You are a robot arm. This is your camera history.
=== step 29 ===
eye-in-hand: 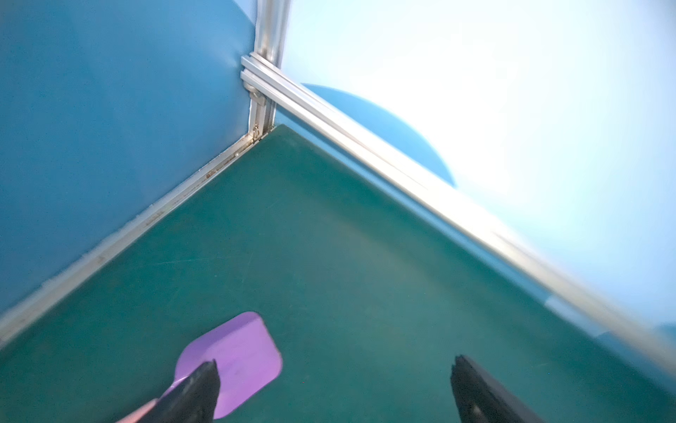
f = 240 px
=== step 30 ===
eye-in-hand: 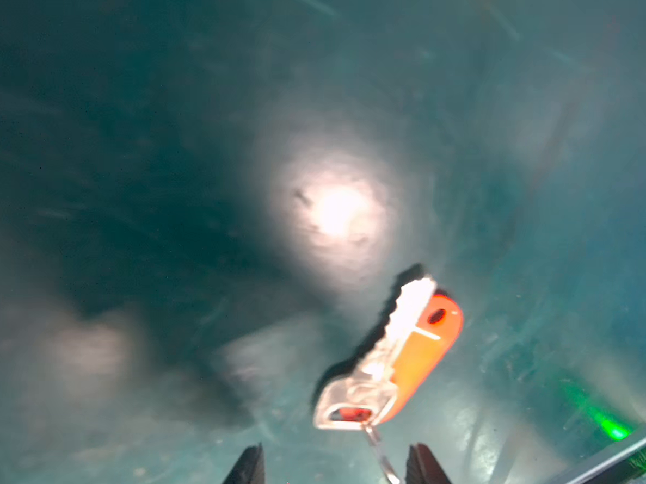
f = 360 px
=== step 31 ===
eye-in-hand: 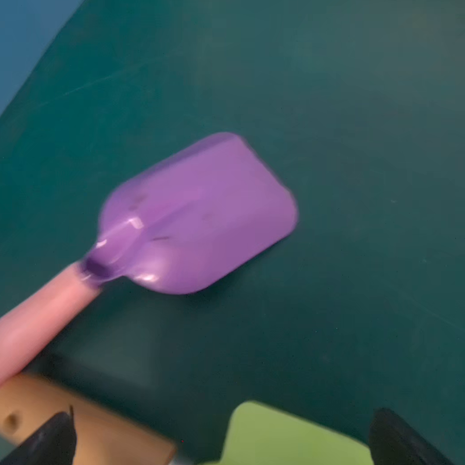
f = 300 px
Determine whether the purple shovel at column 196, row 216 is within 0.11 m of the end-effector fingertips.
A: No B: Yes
B
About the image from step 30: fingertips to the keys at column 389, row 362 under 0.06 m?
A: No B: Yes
B
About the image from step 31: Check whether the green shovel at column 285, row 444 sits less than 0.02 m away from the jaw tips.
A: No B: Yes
A
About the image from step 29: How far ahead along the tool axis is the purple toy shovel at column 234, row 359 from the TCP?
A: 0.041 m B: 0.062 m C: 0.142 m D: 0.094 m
D
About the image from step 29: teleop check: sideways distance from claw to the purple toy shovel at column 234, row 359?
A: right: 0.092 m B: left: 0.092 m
B
